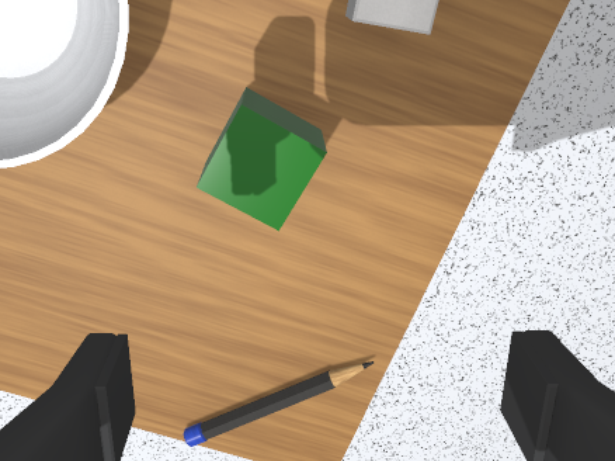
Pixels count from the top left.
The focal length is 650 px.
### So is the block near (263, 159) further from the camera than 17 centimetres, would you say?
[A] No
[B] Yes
B

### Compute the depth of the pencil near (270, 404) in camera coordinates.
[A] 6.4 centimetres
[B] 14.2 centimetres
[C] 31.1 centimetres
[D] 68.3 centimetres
C

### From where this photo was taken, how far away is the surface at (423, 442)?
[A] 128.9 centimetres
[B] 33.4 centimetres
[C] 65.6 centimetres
B

